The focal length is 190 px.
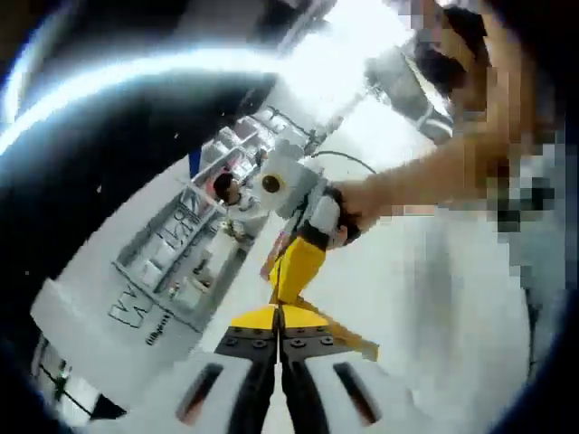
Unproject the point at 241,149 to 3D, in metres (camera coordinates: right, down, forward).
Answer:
(-0.814, -1.330, 3.444)

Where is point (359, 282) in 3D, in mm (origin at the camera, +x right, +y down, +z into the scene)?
(148, 124, 335)

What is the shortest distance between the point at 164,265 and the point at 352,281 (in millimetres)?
2140

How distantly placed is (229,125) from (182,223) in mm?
3004

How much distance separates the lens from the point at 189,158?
3.449 m

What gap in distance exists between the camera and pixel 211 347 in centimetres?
63.8

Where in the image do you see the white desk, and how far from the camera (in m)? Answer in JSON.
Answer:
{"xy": [425, 298], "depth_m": 0.194}

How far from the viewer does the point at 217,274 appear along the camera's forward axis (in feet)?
6.961

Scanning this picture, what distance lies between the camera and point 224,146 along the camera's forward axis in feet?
11.268

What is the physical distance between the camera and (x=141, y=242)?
2.053 m

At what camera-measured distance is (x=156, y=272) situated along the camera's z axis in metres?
1.714

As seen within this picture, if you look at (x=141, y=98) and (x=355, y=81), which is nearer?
(x=141, y=98)

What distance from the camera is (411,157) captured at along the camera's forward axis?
0.415 m

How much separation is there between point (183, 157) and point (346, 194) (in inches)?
158.71

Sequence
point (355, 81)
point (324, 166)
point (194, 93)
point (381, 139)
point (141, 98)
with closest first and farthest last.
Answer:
point (381, 139), point (324, 166), point (141, 98), point (194, 93), point (355, 81)

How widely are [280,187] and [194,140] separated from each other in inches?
154.21

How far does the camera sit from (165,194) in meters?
2.786

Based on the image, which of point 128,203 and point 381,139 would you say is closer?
point 381,139
